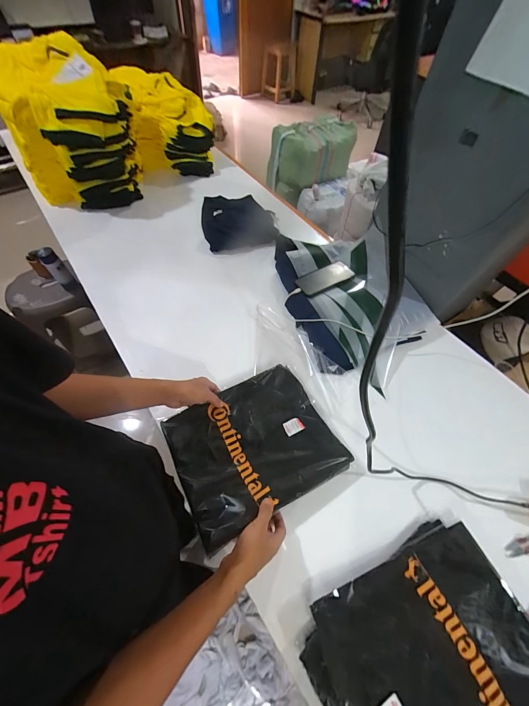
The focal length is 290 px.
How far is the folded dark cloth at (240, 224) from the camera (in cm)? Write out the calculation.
Edge pixels: (202, 229), (278, 229)
Real span ~ 27.6 cm
Apparent span = 278 - 202 = 76 px
Distance = focal length * real span / apparent span = 290 * 27.6 / 76 = 105.3 cm
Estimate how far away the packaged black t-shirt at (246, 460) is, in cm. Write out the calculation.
Edge pixels: (202, 544), (349, 450)
Real span ~ 37.5 cm
Apparent span = sqrt((349 - 202)**2 + (544 - 450)**2) = 174 px
Distance = focal length * real span / apparent span = 290 * 37.5 / 174 = 62.5 cm
